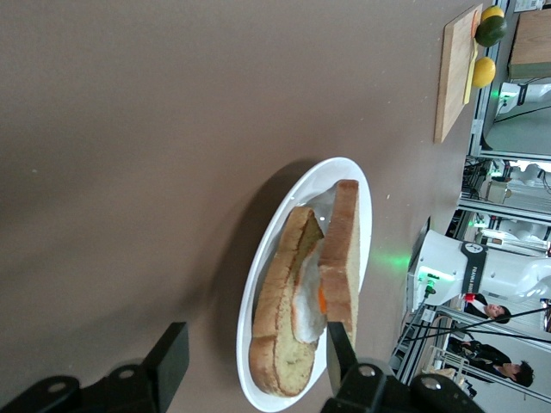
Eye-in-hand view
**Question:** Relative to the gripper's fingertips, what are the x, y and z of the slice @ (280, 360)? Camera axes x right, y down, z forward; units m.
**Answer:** 0.012, 0.049, 0.080

